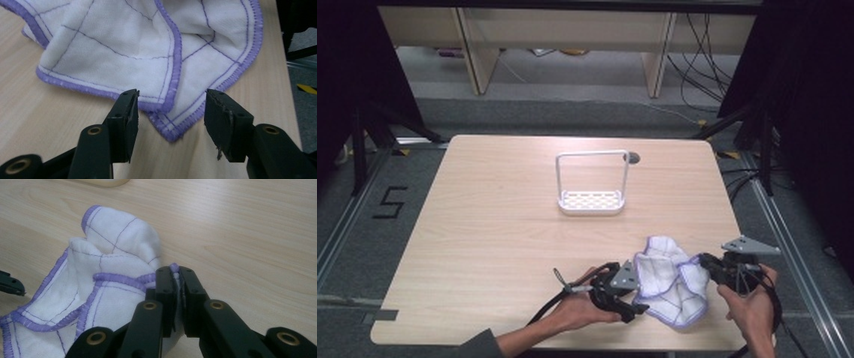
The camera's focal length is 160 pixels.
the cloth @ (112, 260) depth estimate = 5.6 inches.
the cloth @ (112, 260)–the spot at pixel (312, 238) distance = 9.4 inches.
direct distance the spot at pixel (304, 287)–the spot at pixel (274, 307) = 1.7 inches.
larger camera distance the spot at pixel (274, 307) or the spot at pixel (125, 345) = The spot at pixel (274, 307).
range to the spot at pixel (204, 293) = 2.9 inches.
